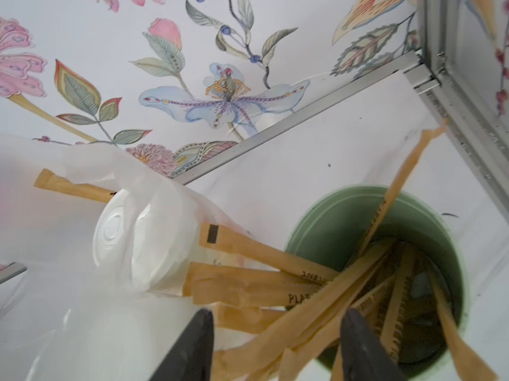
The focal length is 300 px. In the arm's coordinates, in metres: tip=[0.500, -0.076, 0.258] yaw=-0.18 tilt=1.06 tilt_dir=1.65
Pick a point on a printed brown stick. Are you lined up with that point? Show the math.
Printed brown stick: pixel (218, 237)
Going straight down, the gripper lands at: (379, 344)
Gap right in the image ≈ -0.053 m
Gap up in the image ≈ 0.045 m
Image right, in the arm's axes = (cos(yaw), sin(yaw)) = (cos(-0.18), sin(-0.18)) = (0.984, -0.179)
Image up, in the arm's axes = (-sin(yaw), cos(yaw)) = (0.179, 0.984)
Move = gap right × image right + gap up × image up = -0.053 × (0.984, -0.179) + 0.045 × (0.179, 0.984) = (-0.044, 0.054) m
Goal = tip + move = (0.500, -0.076) + (-0.044, 0.054) = (0.456, -0.022) m
Length of the move = √((-0.044)² + 0.054²) = 0.070 m
Lined up (within 0.02 m)? 0.070 ≥ 0.02, so no
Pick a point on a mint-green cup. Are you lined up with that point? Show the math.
Mint-green cup: pixel (330, 229)
Going straight down, the gripper lands at: (379, 344)
Gap right in the image ≈ -0.009 m
Gap up in the image ≈ 0.070 m
Image right, in the arm's axes = (cos(yaw), sin(yaw)) = (cos(-0.18), sin(-0.18)) = (0.984, -0.179)
Image up, in the arm's axes = (-sin(yaw), cos(yaw)) = (0.179, 0.984)
Move = gap right × image right + gap up × image up = -0.009 × (0.984, -0.179) + 0.070 × (0.179, 0.984) = (0.004, 0.070) m
Goal = tip + move = (0.500, -0.076) + (0.004, 0.070) = (0.504, -0.006) m
Length of the move = √(0.004² + 0.070²) = 0.070 m
Lined up (within 0.02 m)? 0.070 ≥ 0.02, so no
